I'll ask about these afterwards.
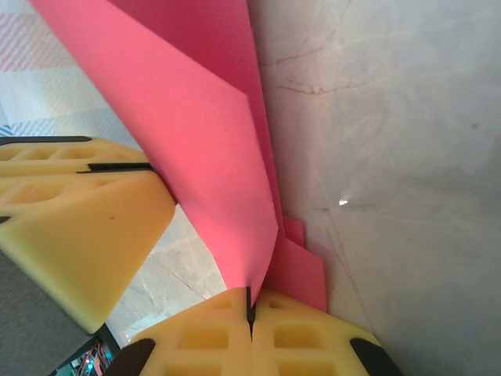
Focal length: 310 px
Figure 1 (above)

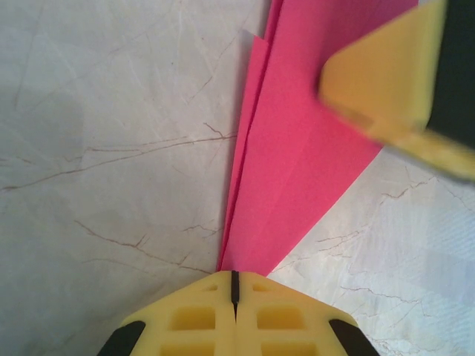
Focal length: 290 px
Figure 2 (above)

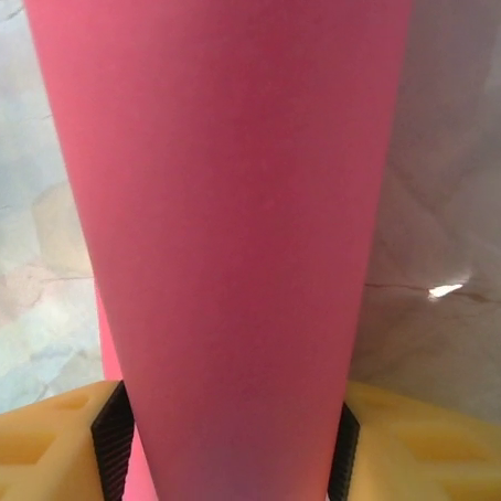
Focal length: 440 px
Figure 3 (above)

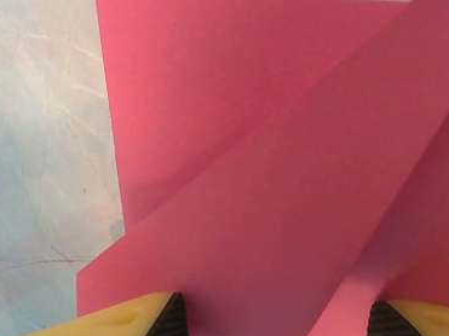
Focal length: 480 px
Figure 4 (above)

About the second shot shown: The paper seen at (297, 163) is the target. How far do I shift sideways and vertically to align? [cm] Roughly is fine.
Right: 2 centimeters, then up: 3 centimeters.

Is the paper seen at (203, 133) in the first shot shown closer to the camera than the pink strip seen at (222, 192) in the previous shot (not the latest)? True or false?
False.

